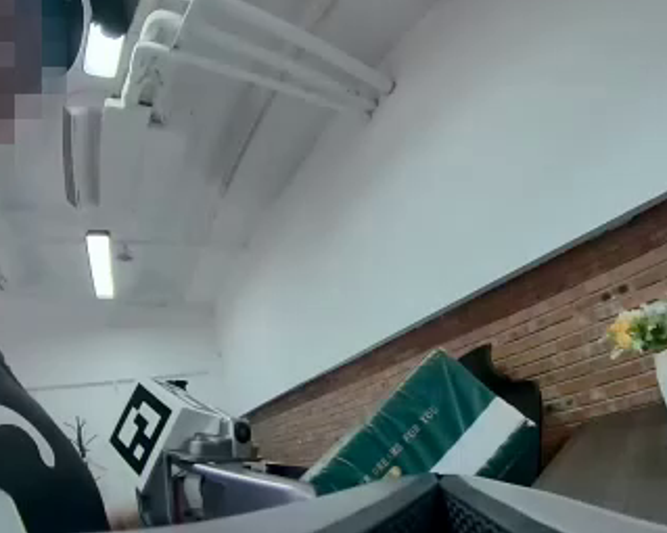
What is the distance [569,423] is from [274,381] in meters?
2.391

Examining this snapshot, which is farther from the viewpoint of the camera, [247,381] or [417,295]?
[247,381]

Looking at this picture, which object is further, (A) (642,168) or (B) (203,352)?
(B) (203,352)

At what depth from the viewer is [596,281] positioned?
87.6cm

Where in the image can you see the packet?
(423, 427)

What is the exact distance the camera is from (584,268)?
3.022 ft

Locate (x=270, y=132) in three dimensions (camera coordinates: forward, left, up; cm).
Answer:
(225.4, 45.5, 91.6)

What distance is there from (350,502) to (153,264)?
3.716 metres

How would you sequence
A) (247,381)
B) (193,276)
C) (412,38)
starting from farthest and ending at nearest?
(193,276) > (247,381) > (412,38)

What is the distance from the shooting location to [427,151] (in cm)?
146.6

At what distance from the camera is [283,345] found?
8.564 ft

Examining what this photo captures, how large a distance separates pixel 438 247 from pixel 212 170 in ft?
6.147

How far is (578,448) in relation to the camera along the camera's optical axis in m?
0.628

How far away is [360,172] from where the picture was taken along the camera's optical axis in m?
1.871

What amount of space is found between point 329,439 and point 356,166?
1983 mm

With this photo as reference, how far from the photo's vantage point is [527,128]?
1047 millimetres

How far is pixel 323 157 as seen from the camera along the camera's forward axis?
2240 millimetres

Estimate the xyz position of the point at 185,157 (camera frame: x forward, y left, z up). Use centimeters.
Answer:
(232.3, 107.5, 77.7)
